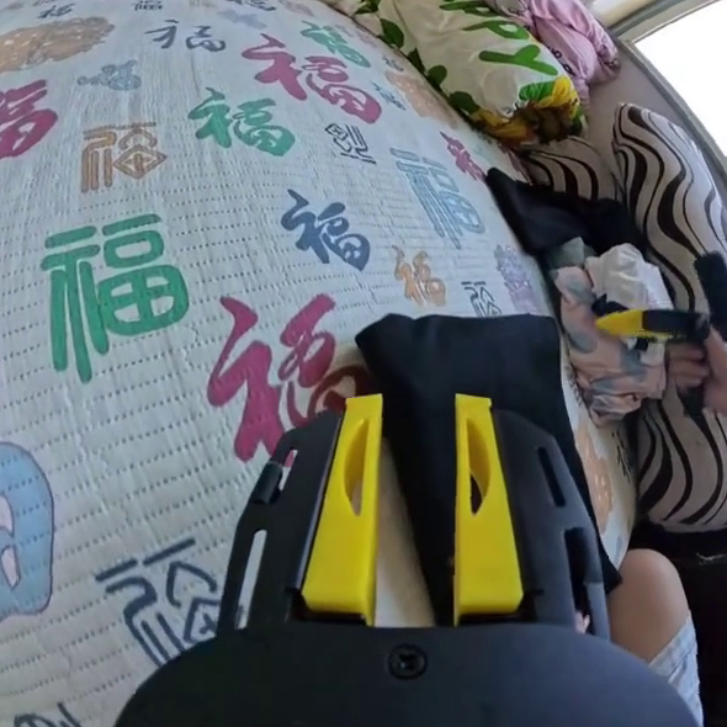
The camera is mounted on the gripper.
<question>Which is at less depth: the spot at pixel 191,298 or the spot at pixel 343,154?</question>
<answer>The spot at pixel 191,298.</answer>
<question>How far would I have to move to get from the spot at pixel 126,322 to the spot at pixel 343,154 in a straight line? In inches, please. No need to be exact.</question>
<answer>13 inches.</answer>
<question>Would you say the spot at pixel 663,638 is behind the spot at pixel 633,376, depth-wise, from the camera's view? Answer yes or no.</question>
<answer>No.</answer>
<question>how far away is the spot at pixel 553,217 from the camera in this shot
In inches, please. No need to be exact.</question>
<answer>26 inches.</answer>
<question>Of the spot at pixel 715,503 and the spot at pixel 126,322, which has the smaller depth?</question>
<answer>The spot at pixel 126,322.</answer>
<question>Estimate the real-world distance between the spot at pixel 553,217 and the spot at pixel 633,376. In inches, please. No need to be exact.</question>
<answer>15 inches.</answer>
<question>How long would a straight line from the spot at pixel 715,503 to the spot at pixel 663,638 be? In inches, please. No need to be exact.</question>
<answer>12 inches.</answer>
